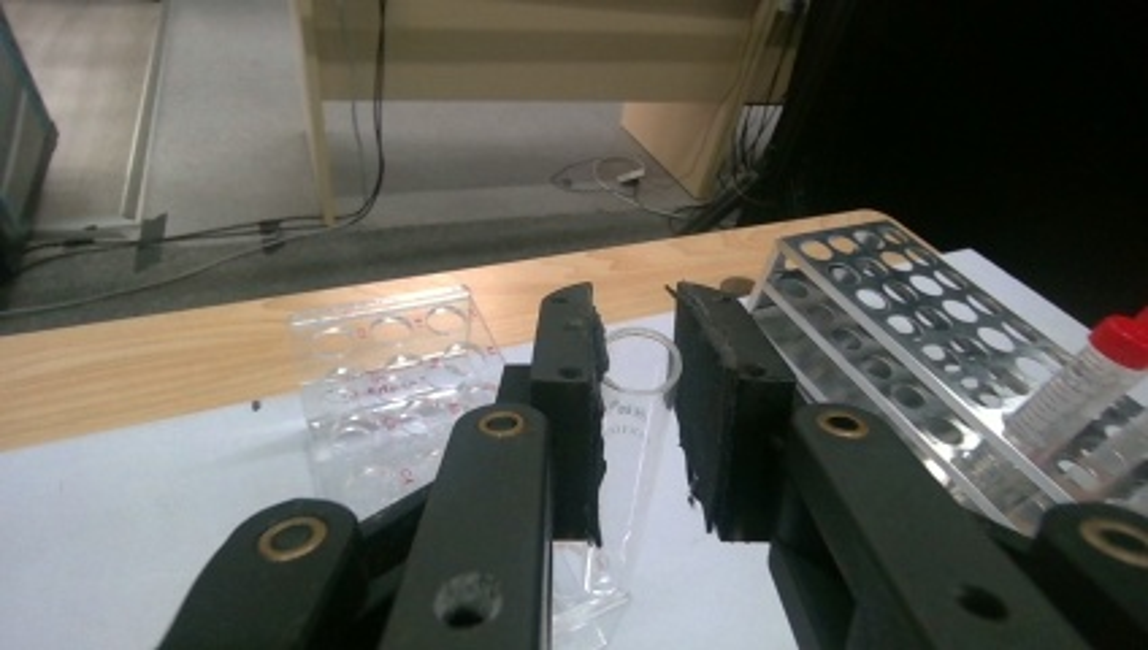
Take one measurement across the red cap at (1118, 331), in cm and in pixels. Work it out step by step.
Real size: about 1.8 cm
Opposite edges: (1118, 315), (1118, 361)
Size in pixels = 361 - 315 = 46 px
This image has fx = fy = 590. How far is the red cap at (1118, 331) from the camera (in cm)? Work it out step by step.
Distance = focal length * real size / size in pixels = 590 * 1.8 / 46 = 23.1 cm
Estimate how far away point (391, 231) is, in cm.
155.9
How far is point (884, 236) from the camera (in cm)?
37.6
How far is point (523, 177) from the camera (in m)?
1.888
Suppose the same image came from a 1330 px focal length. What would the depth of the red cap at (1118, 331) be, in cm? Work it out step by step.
Distance = focal length * real size / size in pixels = 1330 * 1.8 / 46 = 52.0 cm
